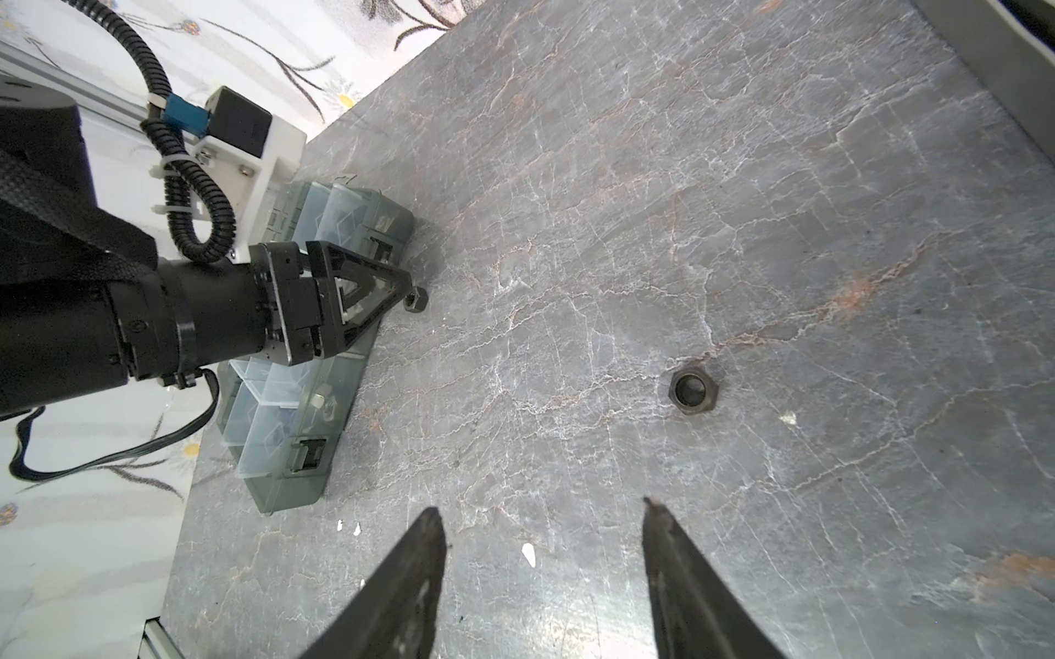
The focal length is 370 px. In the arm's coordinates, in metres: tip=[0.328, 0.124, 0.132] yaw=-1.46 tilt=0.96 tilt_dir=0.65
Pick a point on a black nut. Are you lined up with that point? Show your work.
Black nut: at (694, 387)
Spot straight below the gripper: (681, 486)
Offset right in the picture: about 0.013 m
Offset up in the picture: about 0.046 m
Picture right, in the arm's axes = (cos(yaw), sin(yaw)) = (cos(-1.46), sin(-1.46)) = (0.111, -0.994)
Picture up, in the arm's axes = (-sin(yaw), cos(yaw)) = (0.994, 0.111)
Move = offset right * picture right + offset up * picture up = 0.013 * (0.111, -0.994) + 0.046 * (0.994, 0.111) = (0.047, -0.008) m
Target = tip + move = (0.328, 0.124) + (0.047, -0.008) = (0.375, 0.116) m
Length of the move = sqrt(0.047^2 + (-0.008)^2) = 0.048 m
Lined up (within 0.02 m)? 0.048 >= 0.02, so no
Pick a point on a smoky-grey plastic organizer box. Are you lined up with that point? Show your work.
Smoky-grey plastic organizer box: at (283, 410)
Spot straight below the gripper: (681, 486)
Offset right in the picture: about -0.383 m
Offset up in the picture: about 0.053 m
Picture right, in the arm's axes = (cos(yaw), sin(yaw)) = (cos(-1.46), sin(-1.46)) = (0.111, -0.994)
Picture up, in the arm's axes = (-sin(yaw), cos(yaw)) = (0.994, 0.111)
Move = offset right * picture right + offset up * picture up = -0.383 * (0.111, -0.994) + 0.053 * (0.994, 0.111) = (0.010, 0.387) m
Target = tip + move = (0.328, 0.124) + (0.010, 0.387) = (0.338, 0.511) m
Length of the move = sqrt(0.010^2 + 0.387^2) = 0.387 m
Lined up (within 0.02 m)? 0.387 >= 0.02, so no
